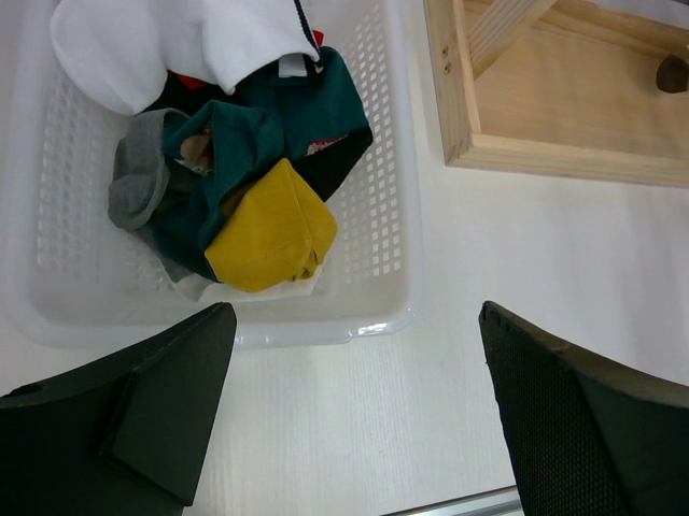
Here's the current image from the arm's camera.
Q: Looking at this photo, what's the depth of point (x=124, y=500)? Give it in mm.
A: 84
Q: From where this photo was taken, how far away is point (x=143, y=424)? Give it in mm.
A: 90
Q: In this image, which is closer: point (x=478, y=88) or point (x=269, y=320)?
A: point (x=269, y=320)
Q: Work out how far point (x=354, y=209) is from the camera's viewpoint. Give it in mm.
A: 383
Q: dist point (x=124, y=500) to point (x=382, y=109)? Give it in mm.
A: 336
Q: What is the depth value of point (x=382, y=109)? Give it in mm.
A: 360
